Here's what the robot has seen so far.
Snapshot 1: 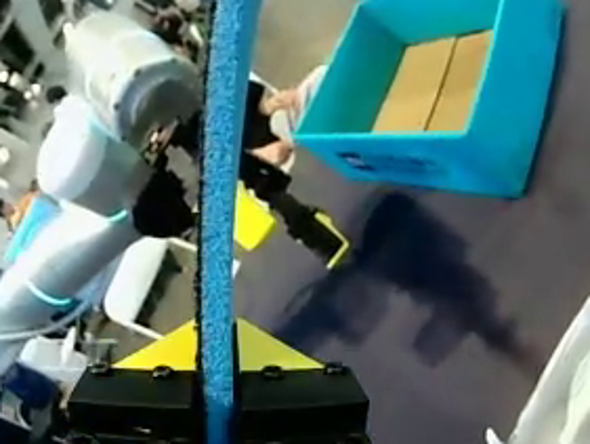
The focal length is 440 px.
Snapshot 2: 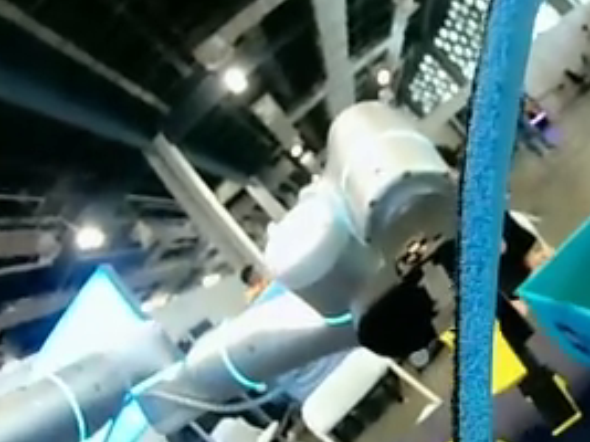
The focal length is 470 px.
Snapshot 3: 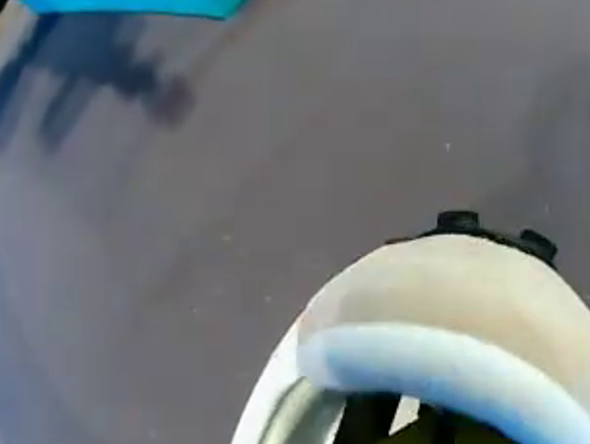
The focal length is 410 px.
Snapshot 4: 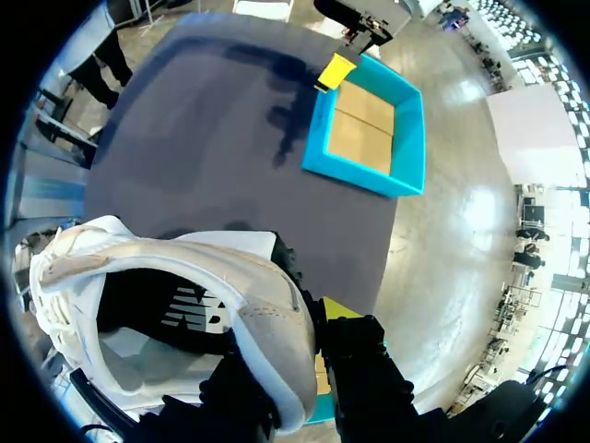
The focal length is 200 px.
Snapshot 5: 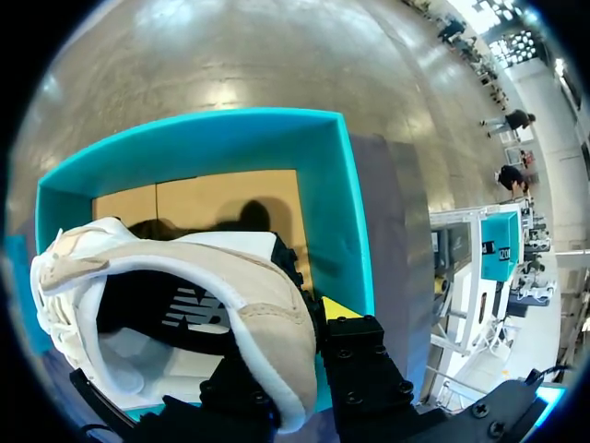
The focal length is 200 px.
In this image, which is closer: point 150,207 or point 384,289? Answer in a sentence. Point 150,207 is in front.
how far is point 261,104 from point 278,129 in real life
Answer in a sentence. It's about 1179mm.
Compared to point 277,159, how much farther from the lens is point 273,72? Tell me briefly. Just about 863mm.
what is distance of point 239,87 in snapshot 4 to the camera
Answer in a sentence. That's 407mm.
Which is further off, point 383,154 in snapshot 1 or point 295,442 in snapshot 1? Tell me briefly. Point 383,154 in snapshot 1, by depth.
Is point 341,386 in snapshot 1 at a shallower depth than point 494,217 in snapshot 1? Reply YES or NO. YES
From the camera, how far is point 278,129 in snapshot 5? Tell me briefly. Around 160mm.
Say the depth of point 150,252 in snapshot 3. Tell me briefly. 202mm, roughly.
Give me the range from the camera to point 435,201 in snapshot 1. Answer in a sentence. The camera is 602mm from point 435,201 in snapshot 1.
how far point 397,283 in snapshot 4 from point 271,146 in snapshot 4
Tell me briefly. approx 1711mm
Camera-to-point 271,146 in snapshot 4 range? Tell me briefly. 450mm, roughly.
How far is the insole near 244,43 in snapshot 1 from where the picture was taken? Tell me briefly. About 71mm.
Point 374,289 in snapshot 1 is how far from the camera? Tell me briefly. About 625mm.
